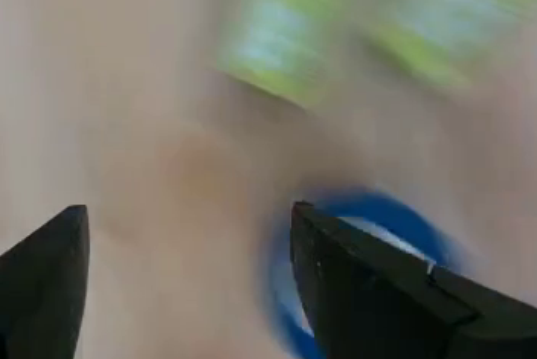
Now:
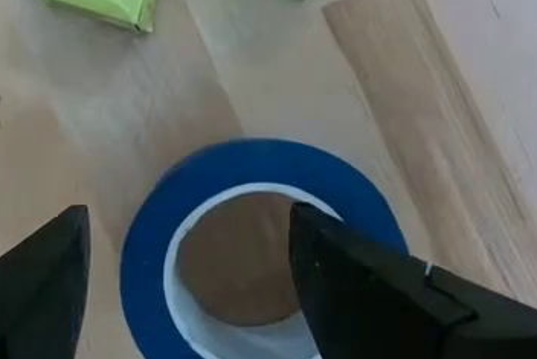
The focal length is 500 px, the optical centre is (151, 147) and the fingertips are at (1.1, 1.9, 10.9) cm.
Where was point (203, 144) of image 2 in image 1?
[330, 186]
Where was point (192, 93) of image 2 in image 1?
[333, 149]
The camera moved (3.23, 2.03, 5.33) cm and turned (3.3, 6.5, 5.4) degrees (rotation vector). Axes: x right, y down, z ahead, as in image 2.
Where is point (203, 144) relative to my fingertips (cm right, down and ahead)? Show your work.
Match in image 1: (330, 186)
Lens distortion: small
With the camera's turn undone = (330, 186) rotated by (-3.3, -6.5, -5.4) degrees = (273, 199)
Shift in x = 273 − 203 = 70 px
Pixels from centre = 273 − 151 = 122 px
Depth = (focal length × move right − pixels from centre × move ahead) ÷ shift = (500 × 3.23 − 122 × 5.33) ÷ 70 = (1615 − 650.26) ÷ 70 = 964.74 ÷ 70 = 13.8 cm
Right of the camera = (x − centre x) × depth ÷ focal length = (203 − 151) × 13.8 ÷ 500 = 1.4 cm
Down from the camera = (y − centre y) × depth ÷ focal length = (144 − 147) × 13.8 ÷ 500 = -0.1 cm
From the fingertips = (right, down, depth) − fingertips = (1.4, -0.1, 13.8) − (1.1, 1.9, 10.9) = (0.3, -2.0, 2.9) cm
If I closed now, would that point be between the fingertips? no
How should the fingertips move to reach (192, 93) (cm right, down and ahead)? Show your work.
Match in image 1: (333, 149)
Lens distortion: small
With the camera's turn undone = (333, 149) rotated by (-3.3, -6.5, -5.4) degrees = (272, 163)
Shift in x = 272 − 192 = 80 px
Pixels from centre = 272 − 151 = 121 px
Depth = (focal length × move right − pixels from centre × move ahead) ÷ shift = (500 × 3.23 − 121 × 5.33) ÷ 80 = (1615 − 644.93) ÷ 80 = 970.07 ÷ 80 = 12.1 cm
Right of the camera = (x − centre x) × depth ÷ focal length = (192 − 151) × 12.1 ÷ 500 = 1.0 cm
Down from the camera = (y − centre y) × depth ÷ focal length = (93 − 147) × 12.1 ÷ 500 = -1.3 cm
From the fingertips = (right, down, depth) − fingertips = (1.0, -1.3, 12.1) − (1.1, 1.9, 10.9) = (-0.1, -3.2, 1.2) cm
If I closed now, would that point be between the fingertips? no
